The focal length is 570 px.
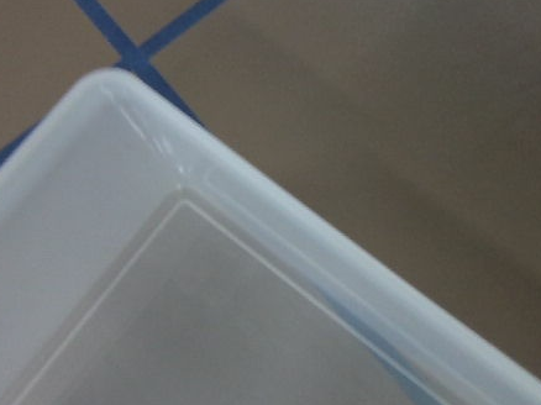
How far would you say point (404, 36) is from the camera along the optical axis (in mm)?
307

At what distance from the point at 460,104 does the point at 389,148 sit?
0.04m

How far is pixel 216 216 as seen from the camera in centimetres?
28.8

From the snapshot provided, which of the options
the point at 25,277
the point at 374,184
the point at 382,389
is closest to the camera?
the point at 25,277

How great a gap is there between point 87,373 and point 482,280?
0.19 metres

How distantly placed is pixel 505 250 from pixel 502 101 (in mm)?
79

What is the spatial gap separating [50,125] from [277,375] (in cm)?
14.8

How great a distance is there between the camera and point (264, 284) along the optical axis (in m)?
0.28

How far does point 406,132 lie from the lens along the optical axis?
293 mm

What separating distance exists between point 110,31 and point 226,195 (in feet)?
0.42

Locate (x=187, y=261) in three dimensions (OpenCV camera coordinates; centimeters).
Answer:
(-4.0, 2.8, 28.5)

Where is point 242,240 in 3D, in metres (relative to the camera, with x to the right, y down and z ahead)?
(-0.013, 0.018, 0.284)

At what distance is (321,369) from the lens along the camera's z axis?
10.46 inches

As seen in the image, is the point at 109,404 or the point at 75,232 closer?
the point at 75,232

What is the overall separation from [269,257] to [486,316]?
10.6cm

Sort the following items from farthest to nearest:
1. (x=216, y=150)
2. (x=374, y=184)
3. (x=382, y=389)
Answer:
(x=374, y=184), (x=382, y=389), (x=216, y=150)

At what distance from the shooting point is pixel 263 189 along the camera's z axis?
0.19 metres

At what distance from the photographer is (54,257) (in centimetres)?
24.6

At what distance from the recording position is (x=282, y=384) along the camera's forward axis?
10.48 inches

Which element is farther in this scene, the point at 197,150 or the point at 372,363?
the point at 372,363

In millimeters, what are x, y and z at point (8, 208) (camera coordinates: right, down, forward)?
(-89, 2, 205)

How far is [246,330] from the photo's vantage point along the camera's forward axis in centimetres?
27.4

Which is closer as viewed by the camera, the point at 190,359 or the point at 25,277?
the point at 25,277
